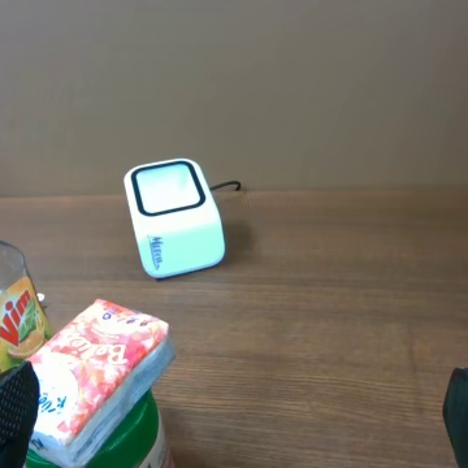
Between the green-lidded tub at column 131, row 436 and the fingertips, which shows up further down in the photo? The green-lidded tub at column 131, row 436.
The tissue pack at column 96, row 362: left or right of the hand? Left.
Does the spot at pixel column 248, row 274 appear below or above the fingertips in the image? Above.
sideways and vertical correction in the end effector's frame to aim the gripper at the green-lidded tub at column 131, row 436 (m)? Left by 0.050 metres; down by 0.091 metres.
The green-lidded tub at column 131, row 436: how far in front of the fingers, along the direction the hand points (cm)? 6.2 centimetres.
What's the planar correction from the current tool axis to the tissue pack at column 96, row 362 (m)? Left by 0.065 metres; down by 0.060 metres.
